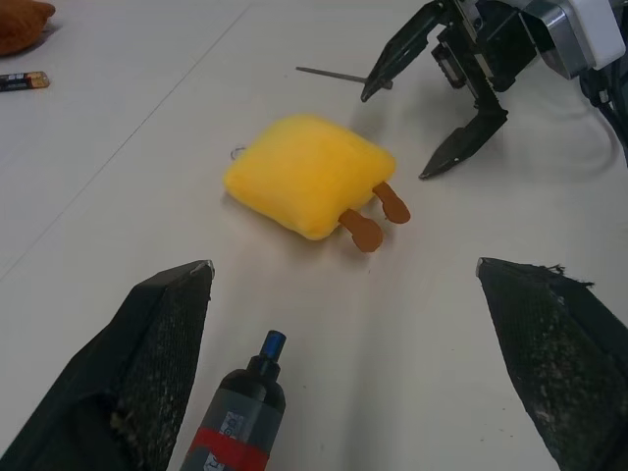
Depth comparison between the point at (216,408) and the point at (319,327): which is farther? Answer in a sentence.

Between the point at (216,408) and the point at (319,327), the greater distance from the camera belongs to the point at (319,327).

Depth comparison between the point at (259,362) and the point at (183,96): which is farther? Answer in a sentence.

Between the point at (259,362) and the point at (183,96), the greater distance from the camera belongs to the point at (183,96).

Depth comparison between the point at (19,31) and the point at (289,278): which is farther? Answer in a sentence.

Between the point at (19,31) and the point at (289,278), the greater distance from the camera belongs to the point at (19,31).

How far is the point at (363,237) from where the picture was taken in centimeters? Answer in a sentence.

As far as I can tell, the point at (363,237) is 21.8cm from the camera.

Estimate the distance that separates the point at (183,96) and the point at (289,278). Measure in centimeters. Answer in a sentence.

The vector from the point at (183,96) to the point at (289,278) has a length of 21.1cm.

